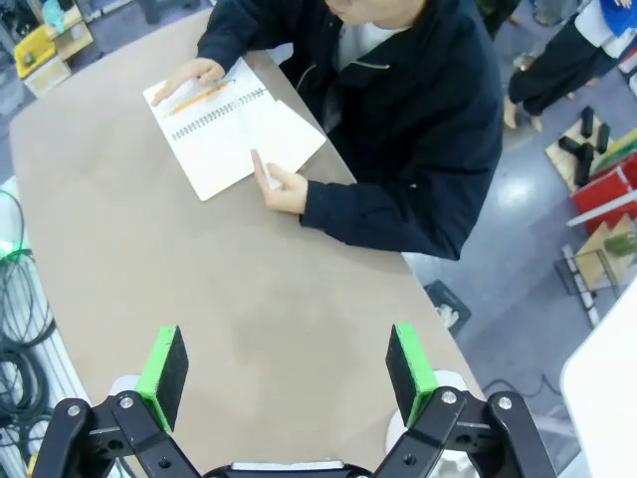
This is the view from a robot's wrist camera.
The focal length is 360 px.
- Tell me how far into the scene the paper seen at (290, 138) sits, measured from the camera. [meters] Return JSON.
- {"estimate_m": 0.628}
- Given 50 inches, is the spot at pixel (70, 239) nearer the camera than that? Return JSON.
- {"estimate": true}
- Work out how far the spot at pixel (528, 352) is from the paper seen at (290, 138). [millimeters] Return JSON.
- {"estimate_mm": 1554}
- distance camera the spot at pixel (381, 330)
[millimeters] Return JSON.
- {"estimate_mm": 575}
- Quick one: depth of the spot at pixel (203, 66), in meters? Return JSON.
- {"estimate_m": 0.563}
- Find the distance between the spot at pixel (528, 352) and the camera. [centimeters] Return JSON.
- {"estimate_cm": 151.1}
